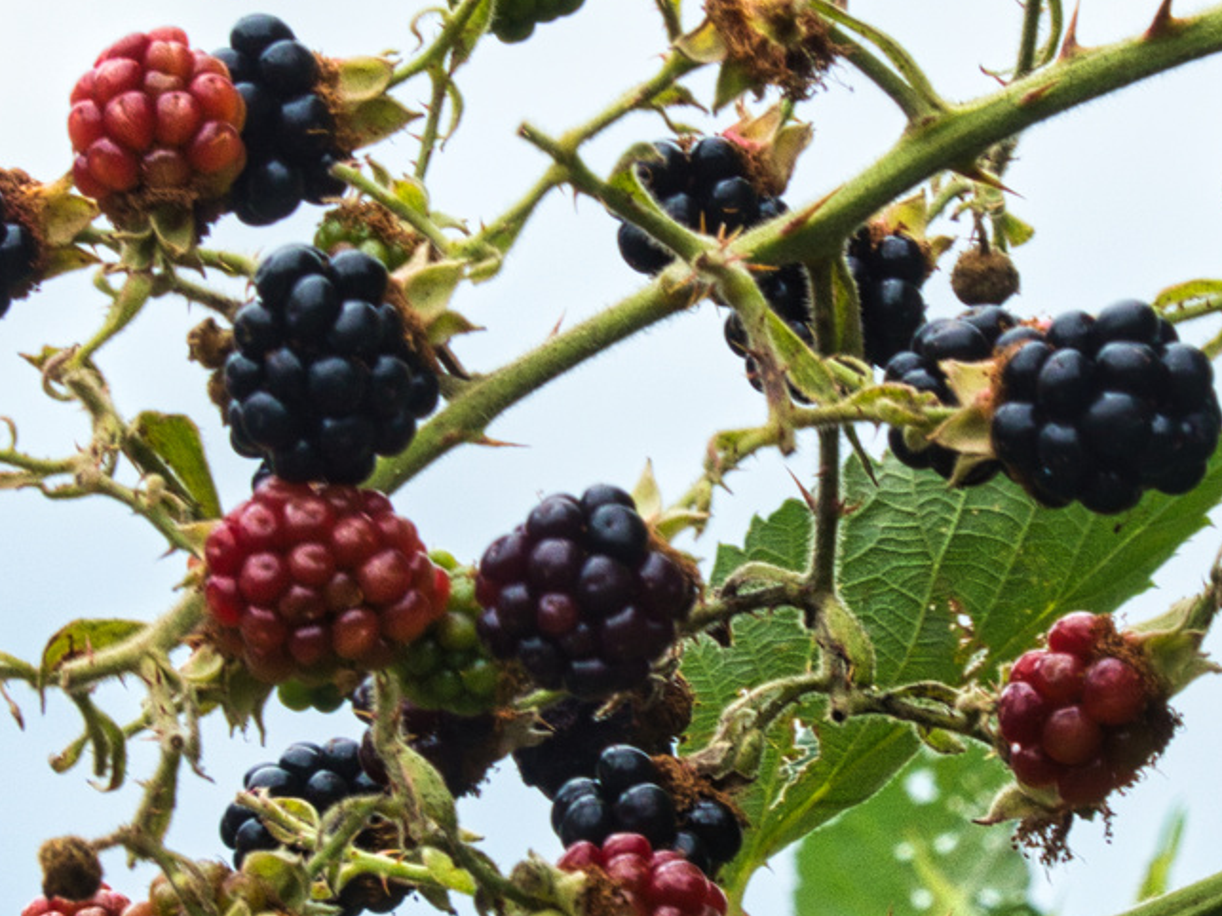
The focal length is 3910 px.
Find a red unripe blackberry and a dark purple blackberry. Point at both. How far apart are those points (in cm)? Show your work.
Red unripe blackberry: at (318, 582), depth ≈ 29.9 cm
Dark purple blackberry: at (324, 369), depth ≈ 30.4 cm
Offset in the image plane ≈ 1.7 cm
Depth offset = 30.4 - 29.9 = 0.5 cm
Distance = √(offset in the image plane² + depth offset²) = √(1.7² + 0.5²) = 1.8 cm
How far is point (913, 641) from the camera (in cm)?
38.6
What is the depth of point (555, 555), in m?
0.30
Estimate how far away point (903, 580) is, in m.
0.39
